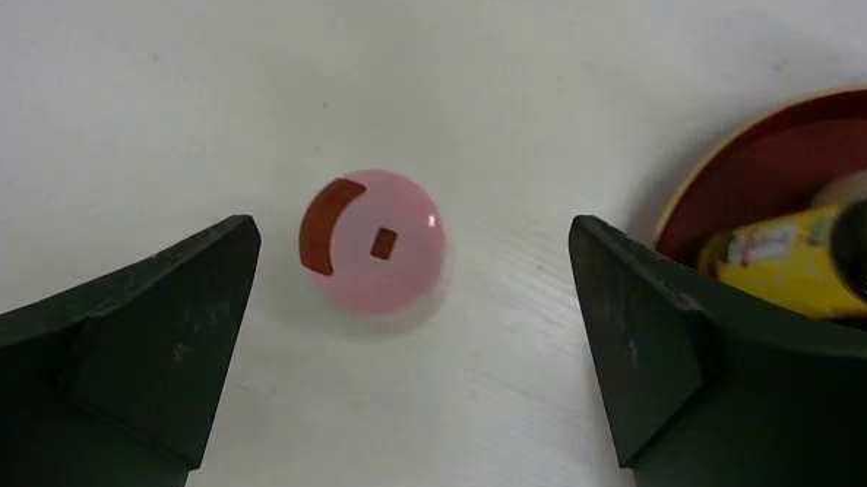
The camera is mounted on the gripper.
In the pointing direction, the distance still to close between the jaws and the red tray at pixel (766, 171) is 0.105m.
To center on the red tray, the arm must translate right.
